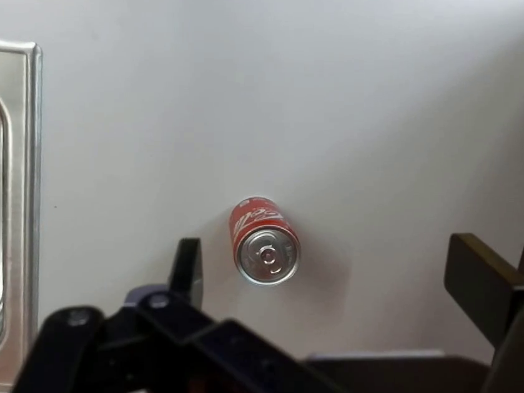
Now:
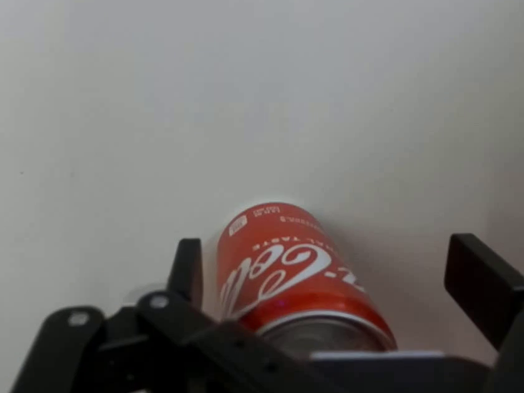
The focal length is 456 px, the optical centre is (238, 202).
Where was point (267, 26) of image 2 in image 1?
[276, 116]
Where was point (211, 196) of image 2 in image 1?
[234, 187]
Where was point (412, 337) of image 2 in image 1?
[318, 283]
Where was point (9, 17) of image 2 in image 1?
[166, 90]
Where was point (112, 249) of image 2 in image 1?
[181, 203]
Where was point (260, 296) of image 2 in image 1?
[255, 220]
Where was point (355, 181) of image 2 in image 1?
[303, 195]
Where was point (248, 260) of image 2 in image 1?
[250, 212]
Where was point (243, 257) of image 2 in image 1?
[248, 212]
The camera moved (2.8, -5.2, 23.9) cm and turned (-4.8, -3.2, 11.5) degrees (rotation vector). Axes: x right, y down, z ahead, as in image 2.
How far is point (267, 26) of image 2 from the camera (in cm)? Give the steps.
In image 1: (276, 116)
Lens distortion: small
With the camera's turn undone = (276, 116) rotated by (4.8, 3.2, -11.5) degrees = (280, 67)
Disparity in y = 67 - 26 = 41 px
Pixels from centre = 67 - 202 = -135 px
Depth = (focal length * move down - pixels from centre * move ahead) / disparity = (456 * (-5.2) - (-135) * 23.9) / 41 = (-2371.2 - (-3226.5)) / 41 = 855.3 / 41 = 20.9 cm
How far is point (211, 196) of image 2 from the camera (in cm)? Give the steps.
In image 1: (234, 187)
Lens distortion: small
With the camera's turn undone = (234, 187) rotated by (4.8, 3.2, -11.5) degrees = (253, 147)
Disparity in y = 147 - 196 = -49 px
Pixels from centre = 147 - 202 = -55 px
Depth = (focal length * move down - pixels from centre * move ahead) / disparity = (456 * (-5.2) - (-55) * 23.9) / (-49) = (-2371.2 - (-1314.5)) / (-49) = -1056.7 / (-49) = 21.6 cm
